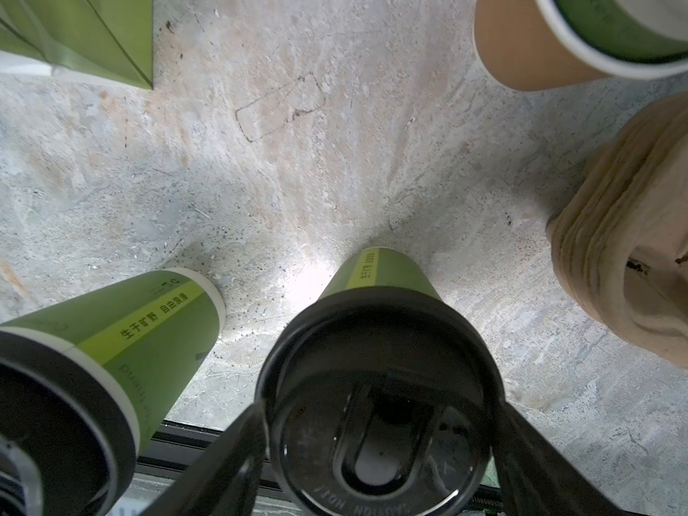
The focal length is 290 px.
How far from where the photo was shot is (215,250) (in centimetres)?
21.3

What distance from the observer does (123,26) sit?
0.160 m

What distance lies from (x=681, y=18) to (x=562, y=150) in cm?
12.7

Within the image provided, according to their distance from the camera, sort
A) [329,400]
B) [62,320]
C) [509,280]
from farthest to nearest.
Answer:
[509,280] → [62,320] → [329,400]

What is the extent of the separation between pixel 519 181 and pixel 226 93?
187 millimetres

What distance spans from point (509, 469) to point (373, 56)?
190mm

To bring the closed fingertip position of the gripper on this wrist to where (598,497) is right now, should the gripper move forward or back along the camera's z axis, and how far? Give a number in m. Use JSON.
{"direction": "back", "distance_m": 0.038}

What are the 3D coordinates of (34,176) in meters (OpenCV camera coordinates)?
(-0.198, -0.049, 0.213)

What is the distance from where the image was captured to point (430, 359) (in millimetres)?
83

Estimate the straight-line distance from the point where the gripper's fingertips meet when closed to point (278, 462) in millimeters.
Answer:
32

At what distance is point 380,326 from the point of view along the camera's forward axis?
0.089m

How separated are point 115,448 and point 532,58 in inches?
8.31

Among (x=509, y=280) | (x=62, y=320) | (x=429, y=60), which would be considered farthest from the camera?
(x=509, y=280)

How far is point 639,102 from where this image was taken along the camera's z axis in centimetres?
15.1

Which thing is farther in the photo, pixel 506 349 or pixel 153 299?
pixel 506 349

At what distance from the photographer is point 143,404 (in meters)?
0.139

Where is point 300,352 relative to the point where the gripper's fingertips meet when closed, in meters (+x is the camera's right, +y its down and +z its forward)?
(-0.024, -0.021, 0.001)

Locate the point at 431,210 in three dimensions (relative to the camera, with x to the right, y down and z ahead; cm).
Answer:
(5.8, -2.9, 18.5)

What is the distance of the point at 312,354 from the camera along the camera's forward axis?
0.091 m

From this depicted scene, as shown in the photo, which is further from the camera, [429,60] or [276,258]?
[276,258]

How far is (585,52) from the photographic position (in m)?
0.077

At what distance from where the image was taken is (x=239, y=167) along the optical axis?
19.4 cm

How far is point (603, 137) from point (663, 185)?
0.087m

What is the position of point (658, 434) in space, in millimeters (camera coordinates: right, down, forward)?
(261, 138, 213)

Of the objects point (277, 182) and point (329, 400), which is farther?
point (277, 182)

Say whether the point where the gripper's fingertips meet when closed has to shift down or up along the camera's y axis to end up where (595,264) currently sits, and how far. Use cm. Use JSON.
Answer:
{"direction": "up", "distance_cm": 4.7}

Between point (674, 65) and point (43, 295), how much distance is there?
1.193 ft
